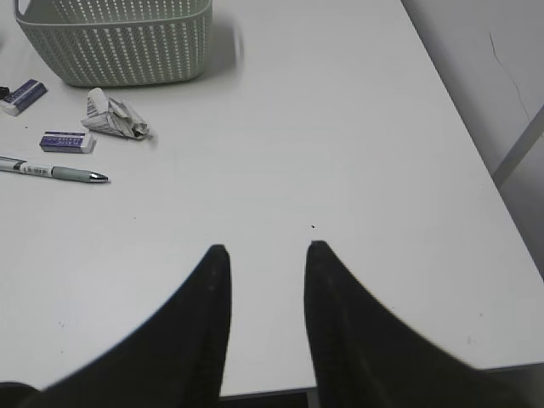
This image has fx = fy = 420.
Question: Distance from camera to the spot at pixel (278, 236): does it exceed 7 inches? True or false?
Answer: true

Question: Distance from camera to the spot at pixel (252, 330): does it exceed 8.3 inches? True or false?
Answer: true

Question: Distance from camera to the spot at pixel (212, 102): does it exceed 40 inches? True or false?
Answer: false

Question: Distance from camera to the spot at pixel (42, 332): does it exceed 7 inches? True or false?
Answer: true

